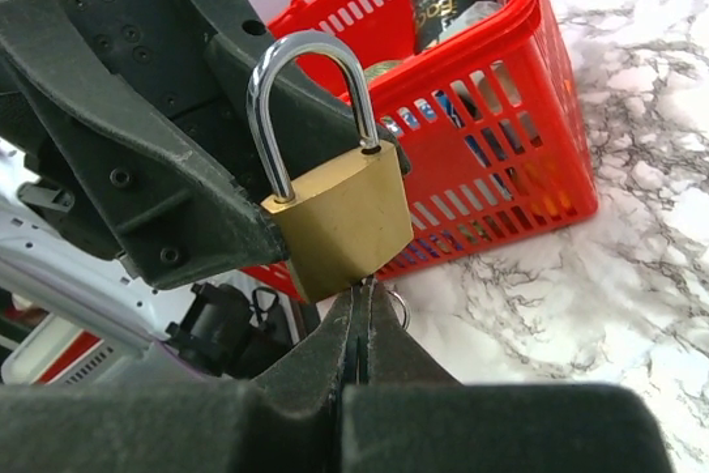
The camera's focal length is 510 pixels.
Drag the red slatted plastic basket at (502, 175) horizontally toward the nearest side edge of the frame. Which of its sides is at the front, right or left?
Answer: right
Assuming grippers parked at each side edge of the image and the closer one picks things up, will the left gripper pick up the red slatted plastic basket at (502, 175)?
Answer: no
